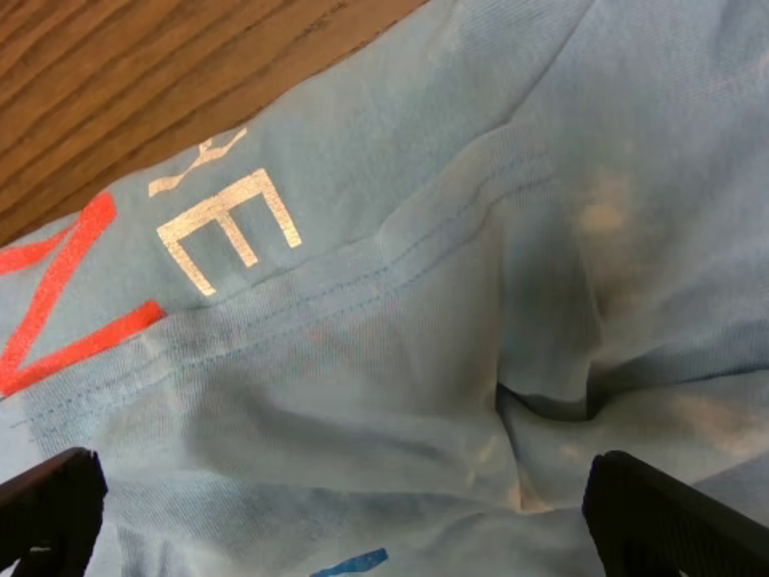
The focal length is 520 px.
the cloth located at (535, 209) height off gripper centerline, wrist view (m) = 0.04 up
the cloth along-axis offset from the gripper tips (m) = 0.05
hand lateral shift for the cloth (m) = 0.05 right
